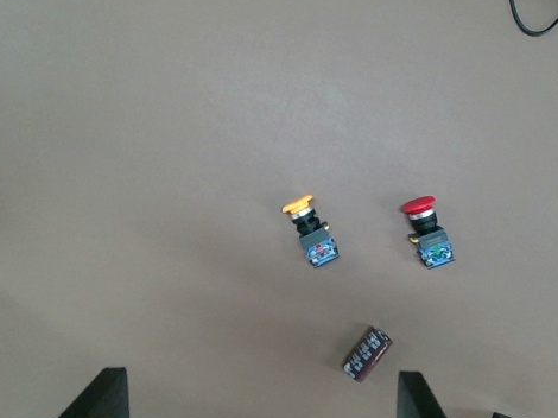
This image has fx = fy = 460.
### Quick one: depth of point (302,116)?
54.3 centimetres.

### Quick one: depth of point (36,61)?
56.4 centimetres.

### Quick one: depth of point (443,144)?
53.2 centimetres.

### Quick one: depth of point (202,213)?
56.0 centimetres.

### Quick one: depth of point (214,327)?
56.8 centimetres.

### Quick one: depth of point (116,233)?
57.1 centimetres.

